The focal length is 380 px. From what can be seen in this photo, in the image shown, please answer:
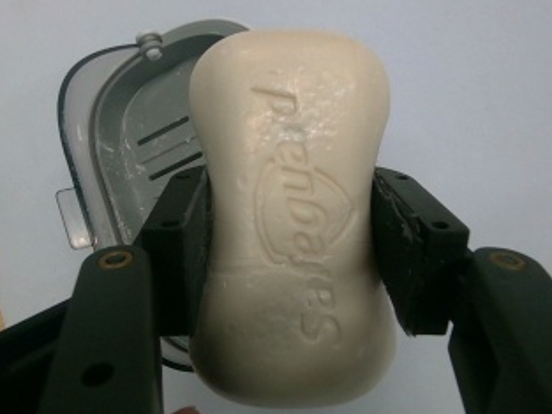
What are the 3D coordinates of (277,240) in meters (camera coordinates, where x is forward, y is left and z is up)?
(0.080, 0.000, -0.007)

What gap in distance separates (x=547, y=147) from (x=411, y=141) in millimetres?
70

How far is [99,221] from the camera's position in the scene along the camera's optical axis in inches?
5.25

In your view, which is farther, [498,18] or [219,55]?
[498,18]

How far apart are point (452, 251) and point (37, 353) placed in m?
0.076

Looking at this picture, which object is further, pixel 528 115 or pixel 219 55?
pixel 528 115

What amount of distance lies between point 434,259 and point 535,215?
0.153m

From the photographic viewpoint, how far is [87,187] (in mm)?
127

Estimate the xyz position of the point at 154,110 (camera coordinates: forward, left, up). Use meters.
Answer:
(0.158, 0.051, 0.041)

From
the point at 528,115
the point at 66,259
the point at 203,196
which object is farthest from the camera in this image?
the point at 528,115

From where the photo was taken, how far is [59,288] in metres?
0.171

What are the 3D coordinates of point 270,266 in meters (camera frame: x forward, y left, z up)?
(0.079, 0.001, -0.012)

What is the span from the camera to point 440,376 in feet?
0.578

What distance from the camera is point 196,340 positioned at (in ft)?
0.276

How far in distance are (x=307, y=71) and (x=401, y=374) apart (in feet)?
0.491

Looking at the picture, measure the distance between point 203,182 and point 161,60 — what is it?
0.281ft

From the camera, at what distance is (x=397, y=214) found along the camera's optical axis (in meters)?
0.081

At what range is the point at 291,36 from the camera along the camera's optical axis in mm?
85

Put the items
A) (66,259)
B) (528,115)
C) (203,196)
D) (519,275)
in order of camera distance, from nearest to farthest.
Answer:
1. (519,275)
2. (203,196)
3. (66,259)
4. (528,115)

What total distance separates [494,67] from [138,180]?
187 mm

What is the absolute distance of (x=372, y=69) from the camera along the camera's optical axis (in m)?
0.087

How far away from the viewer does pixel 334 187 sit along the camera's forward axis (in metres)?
0.082
